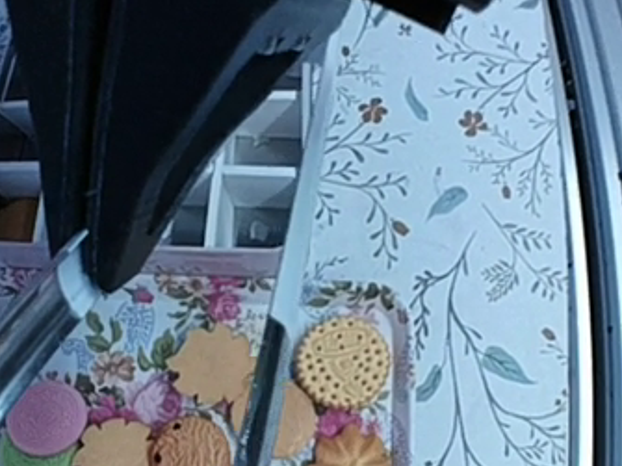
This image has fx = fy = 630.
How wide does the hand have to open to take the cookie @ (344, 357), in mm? 48 millimetres, roughly.
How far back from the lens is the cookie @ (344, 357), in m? 0.31 metres, roughly.
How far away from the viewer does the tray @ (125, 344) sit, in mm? Its depth is about 336 millimetres.
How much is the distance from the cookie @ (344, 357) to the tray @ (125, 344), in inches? That's roughly 5 inches.
